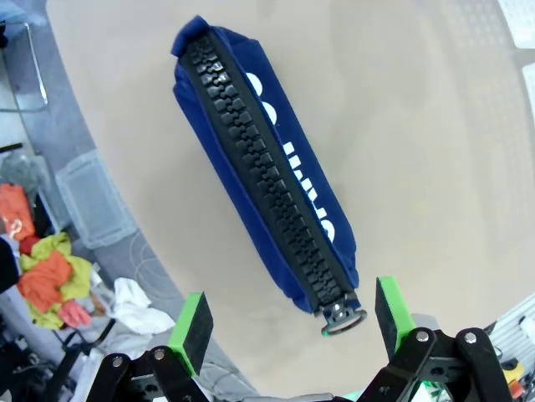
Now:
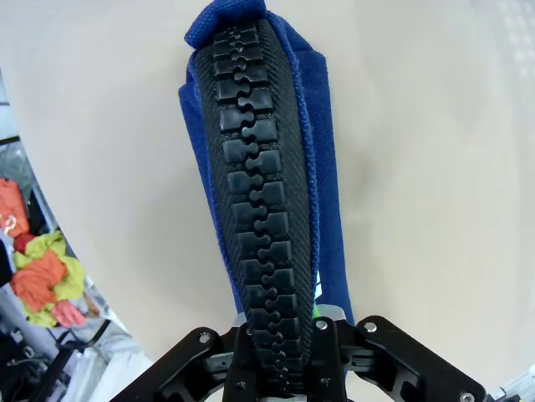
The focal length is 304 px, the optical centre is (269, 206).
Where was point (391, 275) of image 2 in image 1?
[372, 199]
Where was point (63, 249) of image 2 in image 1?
[69, 250]
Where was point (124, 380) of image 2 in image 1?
hidden
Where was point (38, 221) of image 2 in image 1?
[43, 223]
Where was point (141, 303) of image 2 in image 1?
[177, 236]
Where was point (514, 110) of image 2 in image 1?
[455, 73]
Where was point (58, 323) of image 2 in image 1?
[64, 324]
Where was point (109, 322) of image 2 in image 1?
[114, 321]
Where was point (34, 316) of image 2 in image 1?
[41, 317]
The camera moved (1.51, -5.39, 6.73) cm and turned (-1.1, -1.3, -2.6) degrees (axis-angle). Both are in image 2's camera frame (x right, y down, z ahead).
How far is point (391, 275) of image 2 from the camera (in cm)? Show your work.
Match in image 1: (372, 199)
Lens distortion: too large to triangulate
Estimated depth ≈ 19.1 cm
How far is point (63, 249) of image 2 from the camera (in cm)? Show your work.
Match in image 1: (69, 250)
Lens distortion: too large to triangulate
Estimated depth ≈ 104.9 cm
